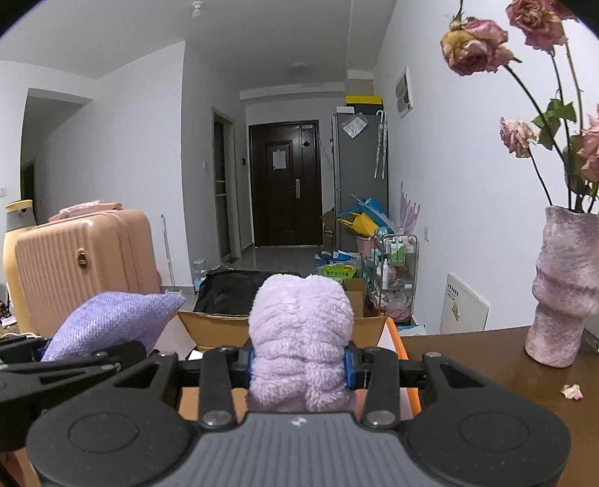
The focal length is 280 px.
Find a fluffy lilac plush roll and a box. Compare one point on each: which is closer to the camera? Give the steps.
Fluffy lilac plush roll: at (300, 320), depth: about 10.9 cm
Box: at (354, 288), depth: about 210.5 cm
Depths: 10.9 < 210.5
Answer: fluffy lilac plush roll
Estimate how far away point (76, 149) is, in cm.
232.3
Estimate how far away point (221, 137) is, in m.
3.48
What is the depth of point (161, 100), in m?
2.14
